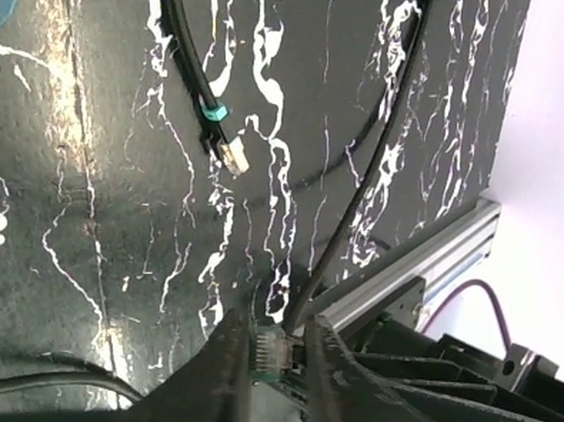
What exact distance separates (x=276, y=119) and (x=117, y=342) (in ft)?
0.518

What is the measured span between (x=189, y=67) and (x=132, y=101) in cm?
3.4

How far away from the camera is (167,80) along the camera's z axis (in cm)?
27.1

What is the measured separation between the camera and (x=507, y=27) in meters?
0.562

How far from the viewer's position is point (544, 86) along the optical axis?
2.100ft

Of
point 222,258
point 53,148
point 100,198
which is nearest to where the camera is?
point 53,148

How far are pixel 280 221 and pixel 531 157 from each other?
1.434 ft

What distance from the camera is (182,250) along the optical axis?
31.3 cm

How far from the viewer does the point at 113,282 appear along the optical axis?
0.928ft

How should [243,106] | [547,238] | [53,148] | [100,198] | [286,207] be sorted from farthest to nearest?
[547,238], [286,207], [243,106], [100,198], [53,148]

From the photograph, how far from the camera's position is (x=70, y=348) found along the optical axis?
274 millimetres

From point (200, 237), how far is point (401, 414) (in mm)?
252

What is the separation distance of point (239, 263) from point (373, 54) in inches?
6.84

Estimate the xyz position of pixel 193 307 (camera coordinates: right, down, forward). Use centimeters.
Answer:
(-5.4, 5.8, 33.5)

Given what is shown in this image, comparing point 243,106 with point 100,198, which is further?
point 243,106

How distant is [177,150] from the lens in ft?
0.945

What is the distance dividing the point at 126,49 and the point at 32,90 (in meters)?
0.046

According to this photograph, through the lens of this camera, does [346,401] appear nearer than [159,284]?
Yes

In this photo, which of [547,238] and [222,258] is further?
[547,238]

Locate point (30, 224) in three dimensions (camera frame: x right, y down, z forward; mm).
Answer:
(-108, 6, 239)

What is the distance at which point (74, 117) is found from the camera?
9.46 inches

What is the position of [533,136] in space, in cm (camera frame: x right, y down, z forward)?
(30.1, -9.0, 66.7)

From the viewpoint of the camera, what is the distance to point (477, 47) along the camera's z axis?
0.521m
